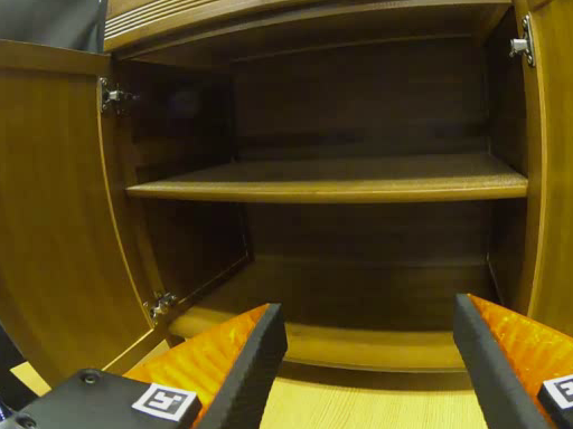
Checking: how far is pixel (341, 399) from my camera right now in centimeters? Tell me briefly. Looks like 49.1 cm.
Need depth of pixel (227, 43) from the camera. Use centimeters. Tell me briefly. I'd say 45.0 cm.
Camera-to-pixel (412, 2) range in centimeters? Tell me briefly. I'd estimate 28.6 cm.
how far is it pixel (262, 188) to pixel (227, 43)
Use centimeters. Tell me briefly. roughly 24.7 cm
